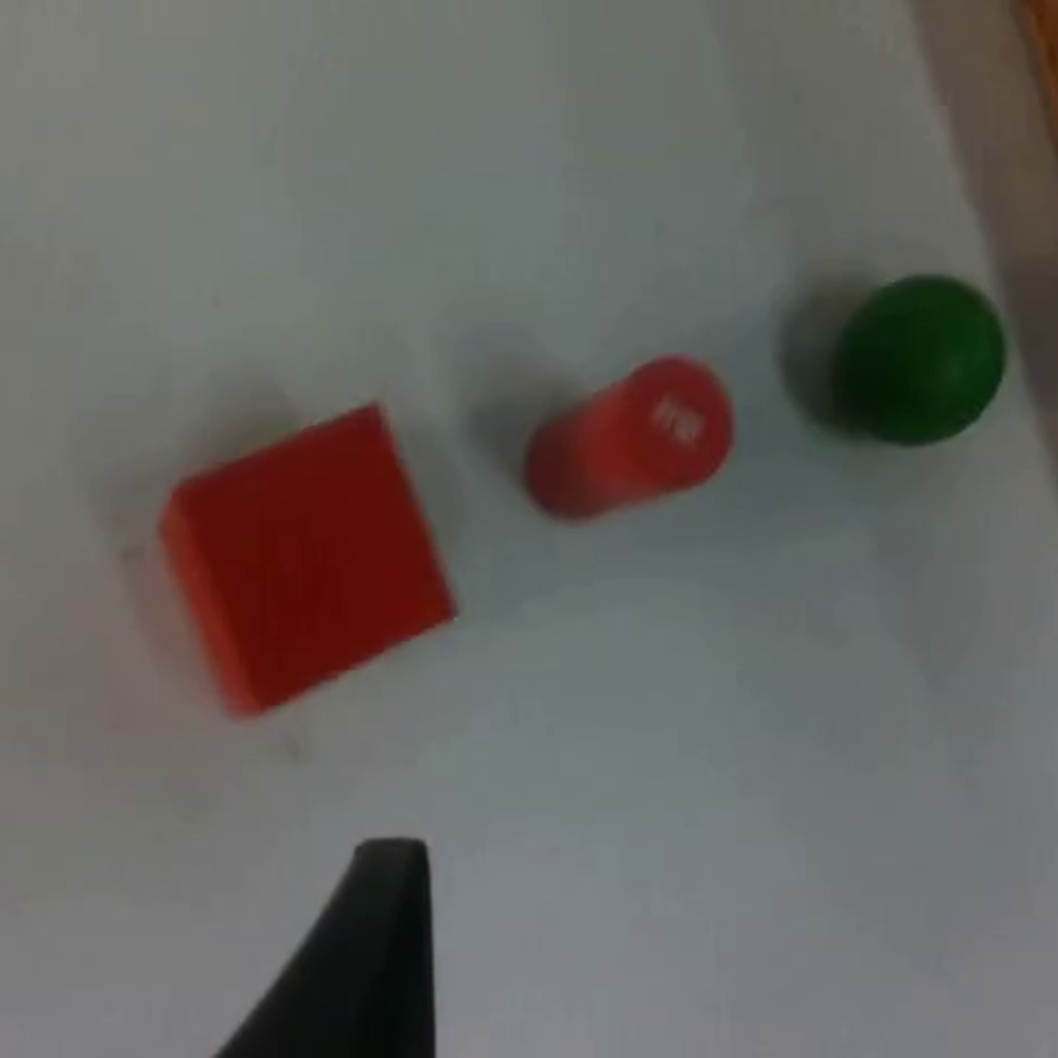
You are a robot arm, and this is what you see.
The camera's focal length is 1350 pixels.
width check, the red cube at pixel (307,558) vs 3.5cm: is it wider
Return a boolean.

True

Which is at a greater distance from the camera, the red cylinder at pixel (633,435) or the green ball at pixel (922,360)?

green ball

